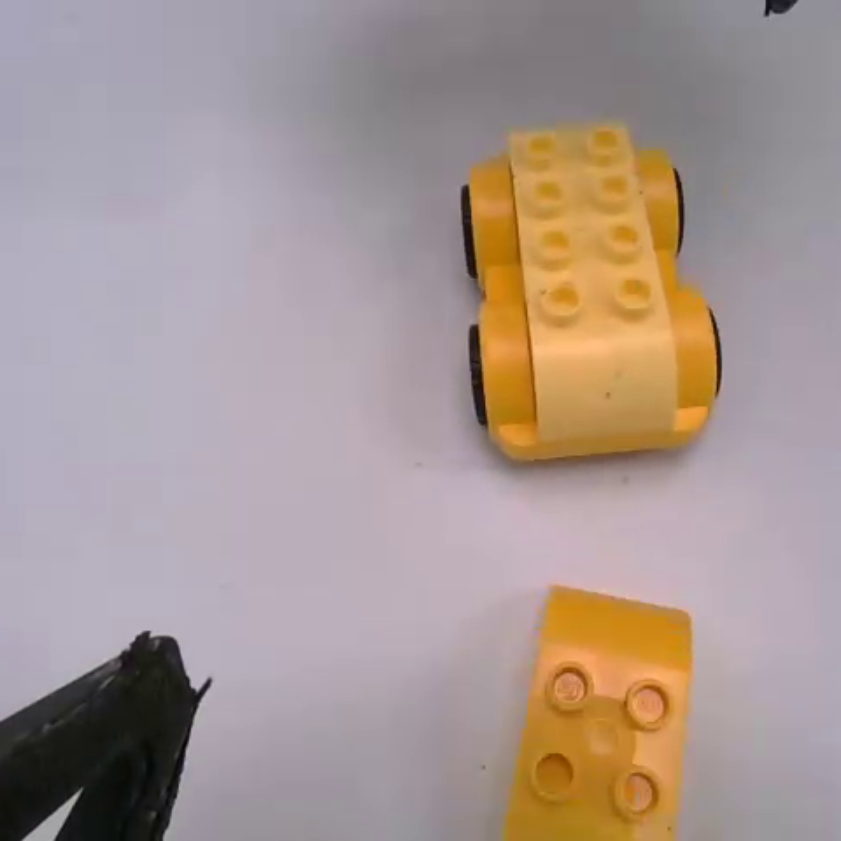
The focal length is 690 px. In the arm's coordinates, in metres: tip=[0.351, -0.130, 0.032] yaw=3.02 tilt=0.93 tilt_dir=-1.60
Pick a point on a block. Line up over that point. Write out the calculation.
Block: at (601, 729)
Going straight down, the gripper lands at: (545, 705)
Offset right in the image: about 0.011 m
Offset up in the image: about -0.005 m
Image right, in the arm's axes = (cos(yaw), sin(yaw)) = (cos(3.02), sin(3.02)) = (-0.993, 0.121)
Image up, in the arm's axes = (-sin(yaw), cos(yaw)) = (-0.121, -0.993)
Move = offset right * image right + offset up * image up = 0.011 * (-0.993, 0.121) + (-0.005) * (-0.121, -0.993) = (-0.010, 0.006) m
Goal = tip + move = (0.351, -0.130) + (-0.010, 0.006) = (0.341, -0.124) m
Length of the move = sqrt((-0.010)^2 + 0.006^2) = 0.012 m
Lined up before moving (within 0.02 m)? 0.012 < 0.02, so yes
